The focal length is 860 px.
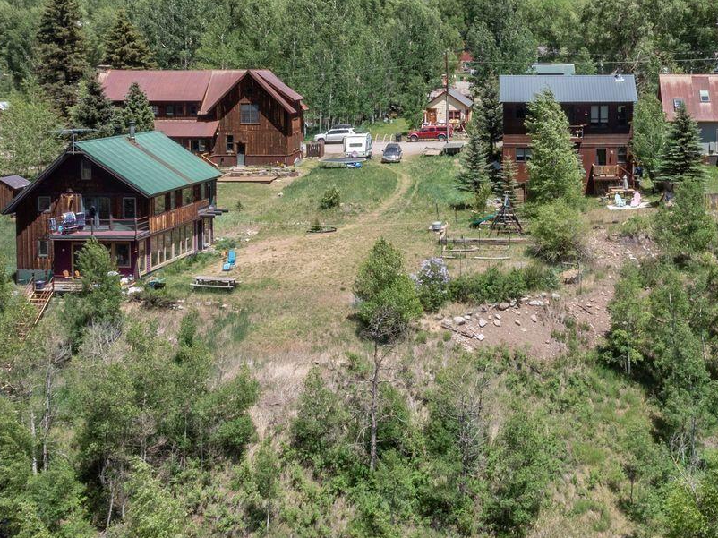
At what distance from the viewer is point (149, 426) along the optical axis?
25433 millimetres

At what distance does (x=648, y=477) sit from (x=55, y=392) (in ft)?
60.6

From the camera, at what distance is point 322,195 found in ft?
160

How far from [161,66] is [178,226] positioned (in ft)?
157

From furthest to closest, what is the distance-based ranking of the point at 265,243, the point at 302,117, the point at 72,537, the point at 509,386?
the point at 302,117 → the point at 265,243 → the point at 509,386 → the point at 72,537

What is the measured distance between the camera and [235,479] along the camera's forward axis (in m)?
26.1

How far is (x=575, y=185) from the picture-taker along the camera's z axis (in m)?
40.1

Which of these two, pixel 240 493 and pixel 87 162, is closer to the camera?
pixel 240 493

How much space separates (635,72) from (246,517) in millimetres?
47157

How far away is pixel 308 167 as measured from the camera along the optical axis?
192 ft

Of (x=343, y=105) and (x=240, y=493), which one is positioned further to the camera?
(x=343, y=105)

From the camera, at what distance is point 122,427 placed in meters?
25.2

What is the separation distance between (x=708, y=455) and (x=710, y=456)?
0.44m

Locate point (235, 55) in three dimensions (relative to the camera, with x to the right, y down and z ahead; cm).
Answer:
(-1011, -1824, 7637)

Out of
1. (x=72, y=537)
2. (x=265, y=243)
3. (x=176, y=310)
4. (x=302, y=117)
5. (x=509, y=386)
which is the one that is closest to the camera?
(x=72, y=537)

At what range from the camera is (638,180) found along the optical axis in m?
47.0

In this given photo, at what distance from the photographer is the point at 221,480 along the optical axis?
26.3 m

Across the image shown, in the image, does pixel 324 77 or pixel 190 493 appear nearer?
pixel 190 493

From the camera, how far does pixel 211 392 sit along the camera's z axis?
27.2 m

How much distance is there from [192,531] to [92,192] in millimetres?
18042

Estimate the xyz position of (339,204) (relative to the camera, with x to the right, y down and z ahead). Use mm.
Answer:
(-844, -3476, 47242)

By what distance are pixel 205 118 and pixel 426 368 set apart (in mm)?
37249

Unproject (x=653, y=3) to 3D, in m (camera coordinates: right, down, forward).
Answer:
(24.04, -21.88, 67.58)
